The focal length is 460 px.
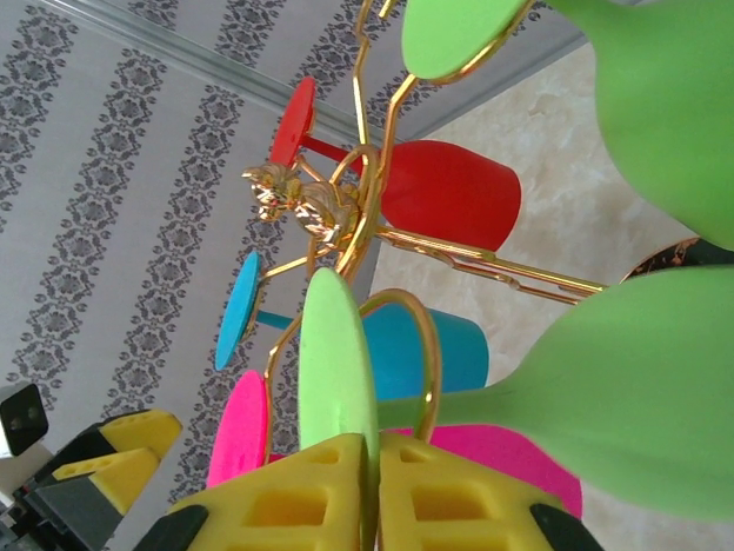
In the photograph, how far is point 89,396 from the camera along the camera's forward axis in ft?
2.348

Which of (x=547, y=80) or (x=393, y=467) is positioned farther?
(x=547, y=80)

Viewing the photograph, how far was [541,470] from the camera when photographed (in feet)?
0.781

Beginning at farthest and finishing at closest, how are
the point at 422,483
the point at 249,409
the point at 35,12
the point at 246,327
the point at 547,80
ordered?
1. the point at 35,12
2. the point at 547,80
3. the point at 246,327
4. the point at 249,409
5. the point at 422,483

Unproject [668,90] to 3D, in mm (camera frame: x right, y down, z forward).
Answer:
(95, -58, 145)

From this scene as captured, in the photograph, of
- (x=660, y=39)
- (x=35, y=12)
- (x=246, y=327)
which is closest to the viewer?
(x=660, y=39)

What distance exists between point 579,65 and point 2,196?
806 mm

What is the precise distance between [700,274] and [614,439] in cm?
5.2

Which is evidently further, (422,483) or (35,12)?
(35,12)

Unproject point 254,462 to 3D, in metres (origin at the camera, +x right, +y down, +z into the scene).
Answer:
(-0.042, 0.069, 0.171)

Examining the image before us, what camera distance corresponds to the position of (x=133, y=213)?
755 mm

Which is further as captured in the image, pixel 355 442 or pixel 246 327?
pixel 246 327

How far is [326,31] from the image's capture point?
68.0 cm

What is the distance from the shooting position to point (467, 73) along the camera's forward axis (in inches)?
4.91

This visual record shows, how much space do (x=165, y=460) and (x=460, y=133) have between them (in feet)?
2.349

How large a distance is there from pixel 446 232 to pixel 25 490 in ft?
1.124

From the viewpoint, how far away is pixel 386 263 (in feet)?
2.724

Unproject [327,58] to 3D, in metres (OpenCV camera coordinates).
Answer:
(-0.063, -0.347, 0.741)

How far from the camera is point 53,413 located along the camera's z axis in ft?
2.278

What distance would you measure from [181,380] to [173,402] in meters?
0.037

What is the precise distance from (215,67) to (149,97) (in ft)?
0.401

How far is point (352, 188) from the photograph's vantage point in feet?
0.695

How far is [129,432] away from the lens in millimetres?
360
